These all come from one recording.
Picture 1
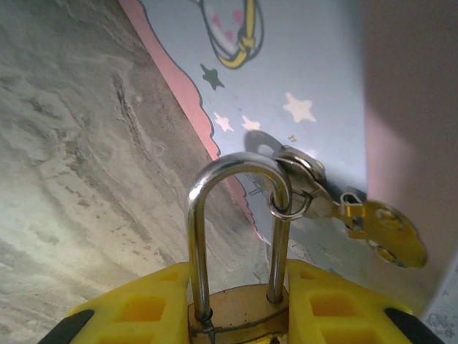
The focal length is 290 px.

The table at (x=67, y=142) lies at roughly 7 cm from the camera.
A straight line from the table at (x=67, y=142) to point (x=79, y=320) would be 4 cm long.
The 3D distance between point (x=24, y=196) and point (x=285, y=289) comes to 7 cm.
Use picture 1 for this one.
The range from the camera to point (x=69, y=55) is 6 cm.
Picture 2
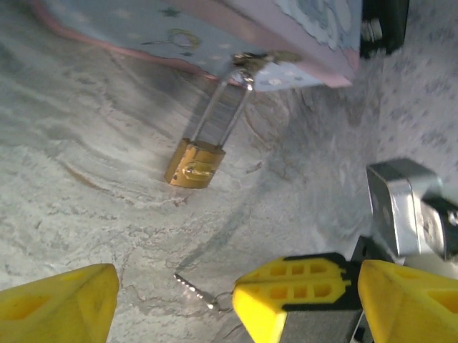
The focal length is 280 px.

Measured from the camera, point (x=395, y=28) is 35 cm away.
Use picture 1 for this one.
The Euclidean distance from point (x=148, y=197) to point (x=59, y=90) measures 4 cm.
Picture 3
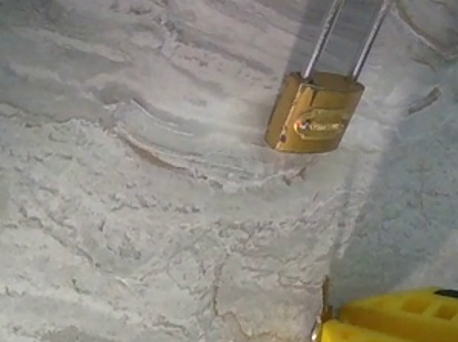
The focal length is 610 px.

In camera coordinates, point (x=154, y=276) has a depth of 19 cm.
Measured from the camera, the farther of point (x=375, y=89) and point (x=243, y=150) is point (x=375, y=89).
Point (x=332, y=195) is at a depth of 23 cm.
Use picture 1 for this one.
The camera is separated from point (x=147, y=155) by 9 cm.
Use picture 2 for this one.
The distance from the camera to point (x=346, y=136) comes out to 43 cm.
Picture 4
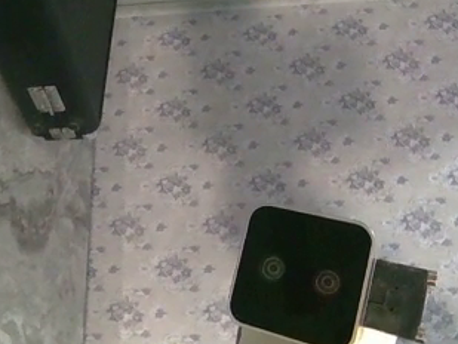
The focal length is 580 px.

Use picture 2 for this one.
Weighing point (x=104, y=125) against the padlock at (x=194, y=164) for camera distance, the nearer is point (x=104, y=125).
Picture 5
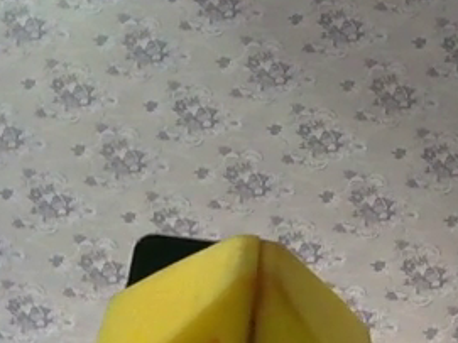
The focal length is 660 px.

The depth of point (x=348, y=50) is 67 cm.
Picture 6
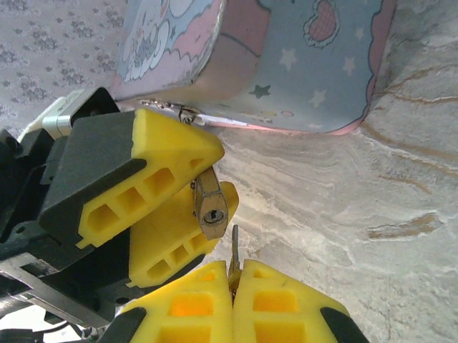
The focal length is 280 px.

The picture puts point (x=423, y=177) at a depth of 9 cm.
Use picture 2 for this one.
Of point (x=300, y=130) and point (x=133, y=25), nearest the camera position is point (x=133, y=25).
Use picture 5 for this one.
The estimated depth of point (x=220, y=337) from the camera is 9 cm.
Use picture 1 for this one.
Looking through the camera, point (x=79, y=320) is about 6 cm away.
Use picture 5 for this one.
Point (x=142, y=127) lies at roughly 69 cm from the camera.
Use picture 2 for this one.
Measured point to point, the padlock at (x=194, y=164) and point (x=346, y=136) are 34 cm apart.
